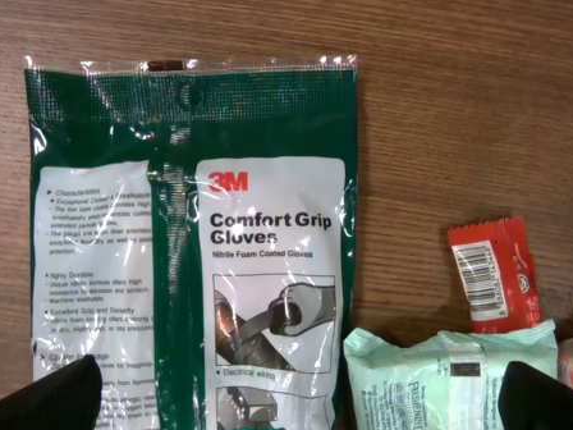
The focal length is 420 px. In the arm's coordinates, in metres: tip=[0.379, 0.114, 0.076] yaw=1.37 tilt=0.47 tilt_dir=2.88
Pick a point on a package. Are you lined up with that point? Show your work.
Package: at (490, 248)
Spot straight below the gripper: (294, 321)
Error right in the image ≈ 0.084 m
Error up in the image ≈ 0.030 m
Image right, in the arm's axes = (cos(yaw), sin(yaw)) = (cos(1.37), sin(1.37)) = (0.199, 0.980)
Image up, in the arm's axes = (-sin(yaw), cos(yaw)) = (-0.980, 0.199)
Move = error right * image right + error up * image up = 0.084 * (0.199, 0.980) + 0.030 * (-0.980, 0.199) = (-0.013, 0.088) m
Target = tip + move = (0.379, 0.114) + (-0.013, 0.088) = (0.366, 0.202) m
Distance to move = sqrt((-0.013)^2 + 0.088^2) = 0.089 m
Lined up (within 0.02 m)? 0.089 >= 0.02, so no
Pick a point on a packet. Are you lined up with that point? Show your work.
Packet: at (255, 177)
Spot straight below the gripper: (294, 321)
Error right in the image ≈ -0.017 m
Error up in the image ≈ 0.060 m
Image right, in the arm's axes = (cos(yaw), sin(yaw)) = (cos(1.37), sin(1.37)) = (0.199, 0.980)
Image up, in the arm's axes = (-sin(yaw), cos(yaw)) = (-0.980, 0.199)
Move = error right * image right + error up * image up = -0.017 * (0.199, 0.980) + 0.060 * (-0.980, 0.199) = (-0.062, -0.005) m
Target = tip + move = (0.379, 0.114) + (-0.062, -0.005) = (0.317, 0.109) m
Distance to move = sqrt((-0.062)^2 + (-0.005)^2) = 0.062 m
Lined up (within 0.02 m)? 0.062 >= 0.02, so no
